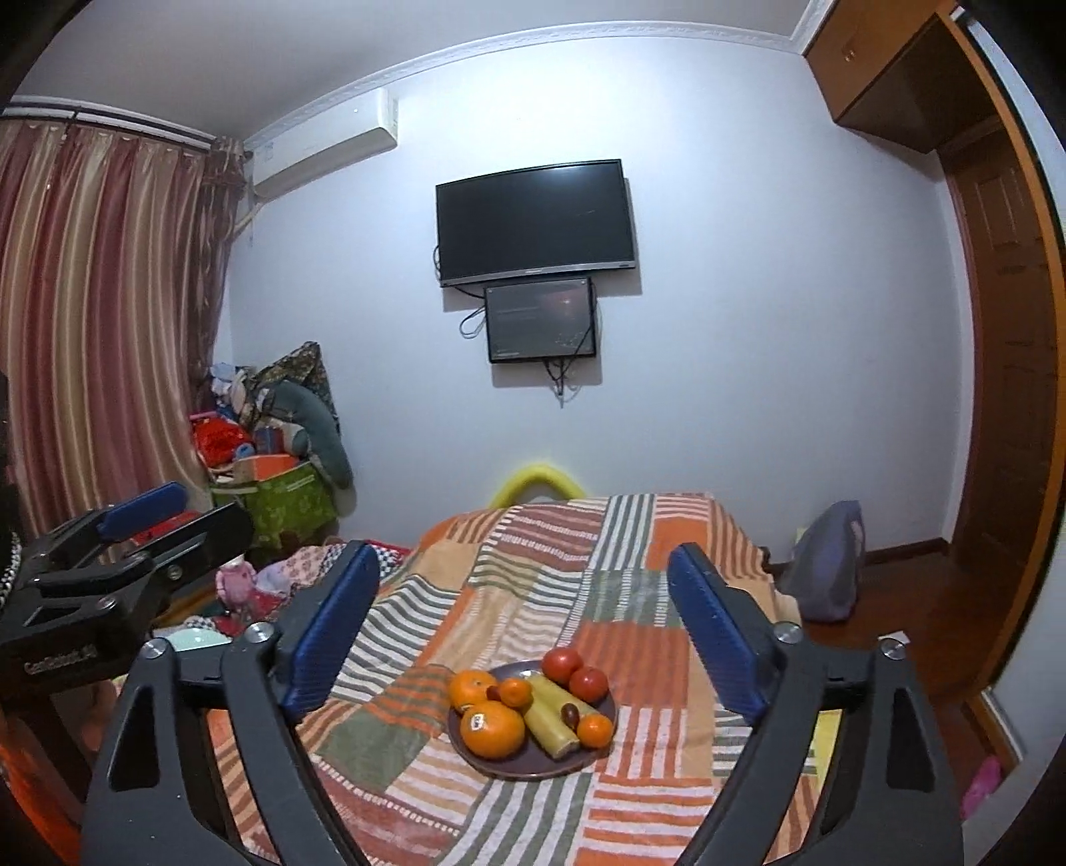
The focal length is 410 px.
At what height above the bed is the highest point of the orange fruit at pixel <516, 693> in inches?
2.6
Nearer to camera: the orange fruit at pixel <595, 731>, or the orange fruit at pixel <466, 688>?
orange fruit at pixel <595, 731>
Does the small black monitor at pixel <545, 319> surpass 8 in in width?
Yes.
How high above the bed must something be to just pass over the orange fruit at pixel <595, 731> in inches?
1.7
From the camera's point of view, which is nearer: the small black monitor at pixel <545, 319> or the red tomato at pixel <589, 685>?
red tomato
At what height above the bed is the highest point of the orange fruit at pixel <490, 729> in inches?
2.0
